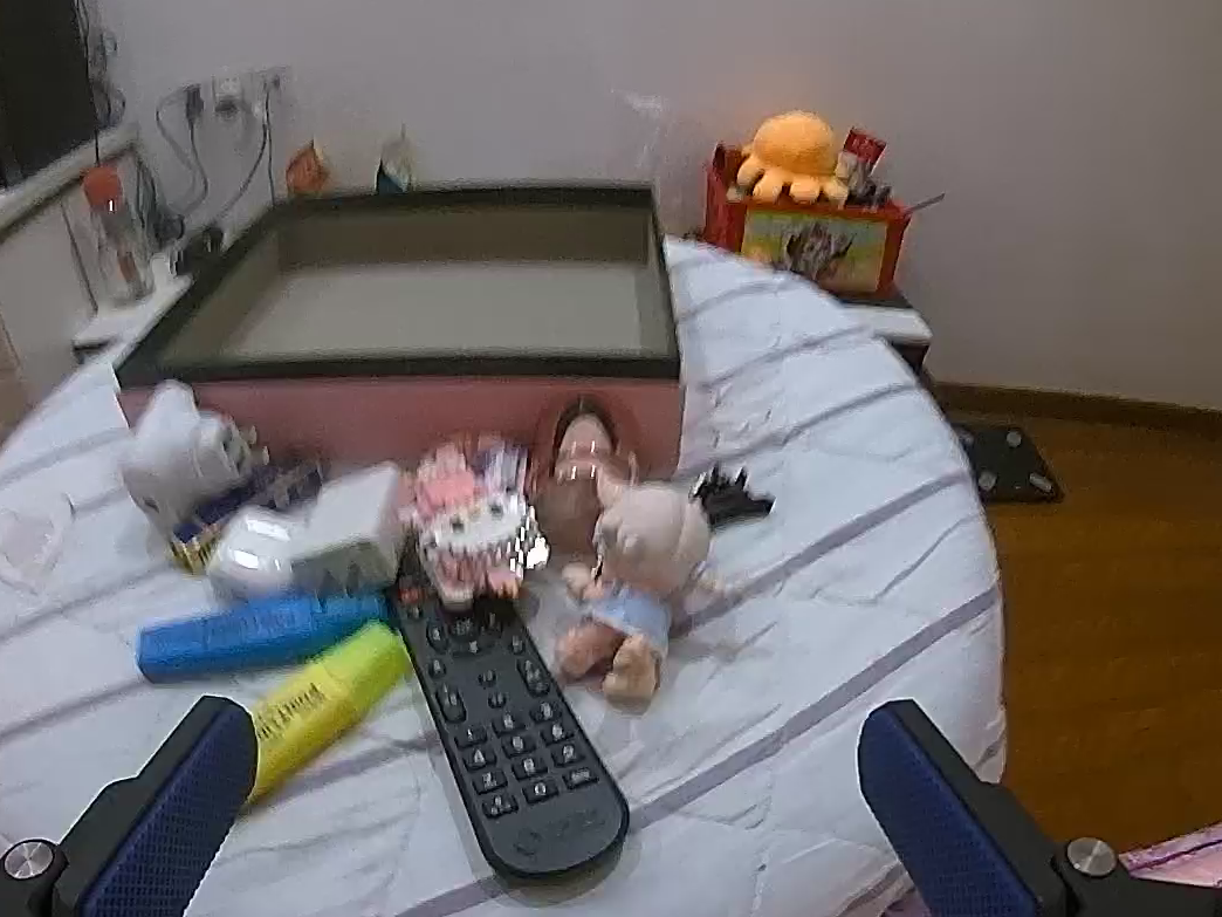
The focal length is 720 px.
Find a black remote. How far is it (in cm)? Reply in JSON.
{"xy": [543, 801], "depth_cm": 20.0}
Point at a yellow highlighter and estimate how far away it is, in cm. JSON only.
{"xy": [329, 695], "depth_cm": 23.2}
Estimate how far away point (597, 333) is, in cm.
42.0
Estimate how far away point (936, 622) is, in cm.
25.8
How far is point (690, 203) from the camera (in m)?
1.27
